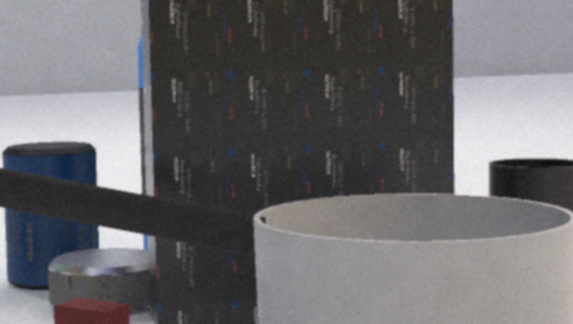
Operator: Estimate the distance from the camera to the can seen at column 102, row 276.
A) 180.1 centimetres B) 121.6 centimetres C) 82.0 centimetres
Robot: C) 82.0 centimetres
Operator: Give the depth of the box seen at column 288, row 58 relative to the camera.
A) 78.1 centimetres B) 34.4 centimetres C) 51.8 centimetres
Robot: A) 78.1 centimetres
Operator: Estimate how far from the lens the surface at column 217, row 251 is.
A) 78.4 centimetres B) 39.9 centimetres
Robot: A) 78.4 centimetres
Operator: What's the z-distance of the surface at column 524, row 152 from the camera?
A) 114.1 centimetres B) 189.0 centimetres
Robot: B) 189.0 centimetres
Operator: Checking: how far is the can seen at column 102, row 276 from the box seen at column 288, row 58?
A) 19.9 centimetres B) 30.0 centimetres C) 13.2 centimetres D) 45.4 centimetres
Robot: A) 19.9 centimetres
Operator: Between the surface at column 279, row 305 and the surface at column 372, row 189, which is at greater depth?
A) the surface at column 279, row 305 B) the surface at column 372, row 189
Robot: B) the surface at column 372, row 189
